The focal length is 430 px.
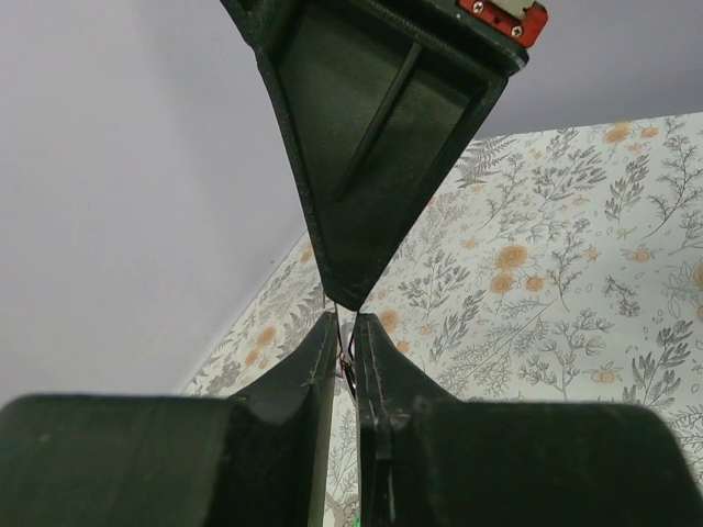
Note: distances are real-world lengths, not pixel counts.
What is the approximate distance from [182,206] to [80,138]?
179 millimetres

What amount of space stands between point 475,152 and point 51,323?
2.377ft

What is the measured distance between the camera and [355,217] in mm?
129

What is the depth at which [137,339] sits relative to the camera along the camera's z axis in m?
0.73

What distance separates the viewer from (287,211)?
884 mm

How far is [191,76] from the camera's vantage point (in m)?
0.72

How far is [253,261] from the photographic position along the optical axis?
2.782ft

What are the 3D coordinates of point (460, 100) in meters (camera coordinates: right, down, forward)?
(0.029, -0.046, 0.116)

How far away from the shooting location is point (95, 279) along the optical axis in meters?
0.67

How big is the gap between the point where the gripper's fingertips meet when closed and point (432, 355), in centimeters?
37.4

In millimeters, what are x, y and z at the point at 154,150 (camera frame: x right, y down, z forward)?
(-331, -196, 701)

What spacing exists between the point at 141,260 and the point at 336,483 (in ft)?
1.60

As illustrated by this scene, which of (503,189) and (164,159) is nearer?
(503,189)

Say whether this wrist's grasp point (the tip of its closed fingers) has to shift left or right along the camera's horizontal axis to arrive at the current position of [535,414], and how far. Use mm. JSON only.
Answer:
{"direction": "right", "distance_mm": 18}

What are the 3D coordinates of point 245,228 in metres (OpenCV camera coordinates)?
(-0.211, -0.079, 0.827)

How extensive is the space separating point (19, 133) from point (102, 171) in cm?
10.9

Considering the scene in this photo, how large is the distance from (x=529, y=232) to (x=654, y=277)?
0.507 ft

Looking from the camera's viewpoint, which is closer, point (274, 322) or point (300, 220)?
point (274, 322)

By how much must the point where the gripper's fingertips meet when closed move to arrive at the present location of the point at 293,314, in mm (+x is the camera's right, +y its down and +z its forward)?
(-97, 57, 566)

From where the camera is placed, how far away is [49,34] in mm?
592

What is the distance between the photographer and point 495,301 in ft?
1.64

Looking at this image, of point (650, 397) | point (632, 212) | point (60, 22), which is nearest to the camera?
point (650, 397)

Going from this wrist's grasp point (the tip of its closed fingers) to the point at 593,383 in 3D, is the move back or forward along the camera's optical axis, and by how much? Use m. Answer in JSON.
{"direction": "forward", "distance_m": 0.232}

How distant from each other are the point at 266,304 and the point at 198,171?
26.6cm

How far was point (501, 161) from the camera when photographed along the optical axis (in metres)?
0.66

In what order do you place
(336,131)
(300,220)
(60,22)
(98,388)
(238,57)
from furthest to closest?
(300,220), (238,57), (98,388), (60,22), (336,131)
